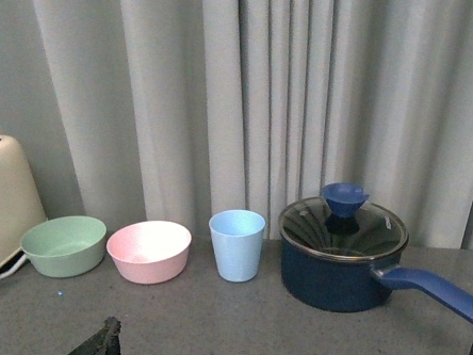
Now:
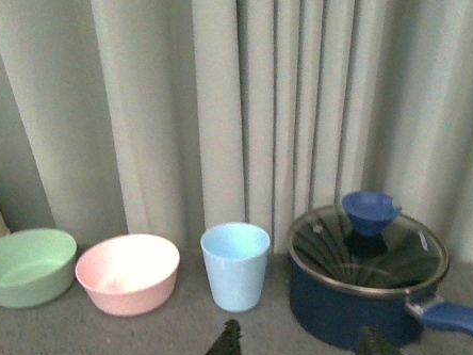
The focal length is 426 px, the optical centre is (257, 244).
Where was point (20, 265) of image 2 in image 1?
[58, 246]
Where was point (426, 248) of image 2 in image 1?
[390, 228]
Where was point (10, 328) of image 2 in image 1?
[53, 292]
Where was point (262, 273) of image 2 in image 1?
[258, 249]
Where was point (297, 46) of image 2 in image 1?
[288, 67]
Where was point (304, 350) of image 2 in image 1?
[291, 310]
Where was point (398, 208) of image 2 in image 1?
[367, 195]
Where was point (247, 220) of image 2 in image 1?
[247, 208]
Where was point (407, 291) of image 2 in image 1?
[371, 258]
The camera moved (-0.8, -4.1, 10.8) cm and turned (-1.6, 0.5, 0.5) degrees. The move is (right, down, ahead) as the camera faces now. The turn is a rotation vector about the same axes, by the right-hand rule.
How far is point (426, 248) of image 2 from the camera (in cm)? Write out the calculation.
In image 1: (390, 228)
Lens distortion: small
With the camera's turn undone = (390, 228) rotated by (1.6, -0.5, -0.5) degrees = (386, 215)
Disparity in x = 386 - 426 = -40 px
Pixels from centre = 386 - 257 = 129 px
Depth = (focal length * move right - pixels from centre * move ahead) / disparity = (426 * (-0.8) - 129 * 10.8) / (-40) = (-340.8 - 1393.2) / (-40) = -1734 / (-40) = 43.4 cm
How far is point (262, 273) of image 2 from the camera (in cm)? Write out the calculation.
In image 1: (258, 249)
Lens distortion: small
With the camera's turn undone = (258, 249) rotated by (1.6, -0.5, -0.5) degrees = (254, 237)
Disparity in y = 237 - 273 = -36 px
Pixels from centre = 237 - 244 = -7 px
Depth = (focal length * move down - pixels from centre * move ahead) / disparity = (426 * (-4.1) - (-7) * 10.8) / (-36) = (-1746.6 - (-75.6)) / (-36) = -1671 / (-36) = 46.4 cm
